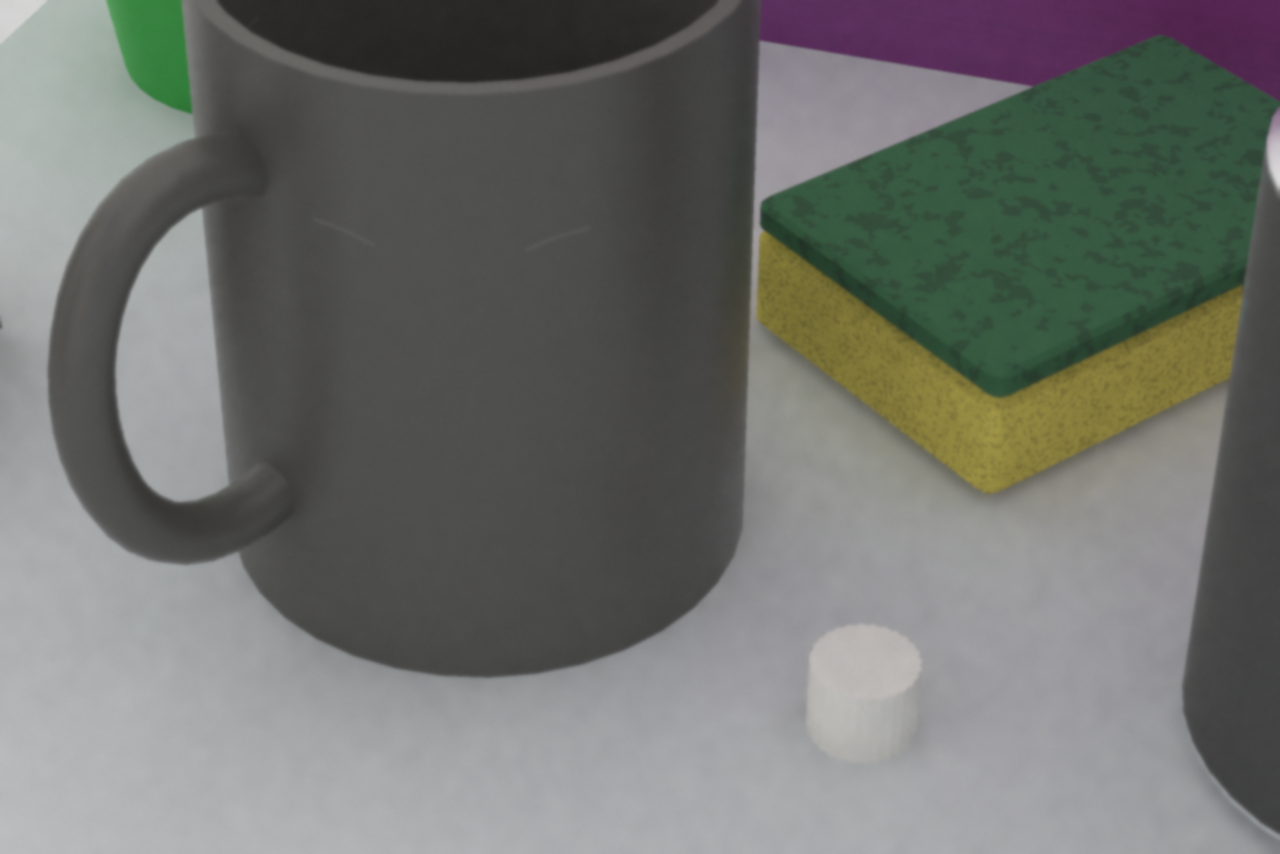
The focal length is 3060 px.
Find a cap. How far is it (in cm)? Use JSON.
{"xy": [863, 693], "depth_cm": 46.8}
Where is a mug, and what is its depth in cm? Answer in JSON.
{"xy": [448, 319], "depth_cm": 44.7}
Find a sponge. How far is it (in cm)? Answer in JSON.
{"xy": [1031, 261], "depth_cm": 53.5}
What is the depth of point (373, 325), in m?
0.450
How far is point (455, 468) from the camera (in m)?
0.464
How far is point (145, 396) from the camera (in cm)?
54.8
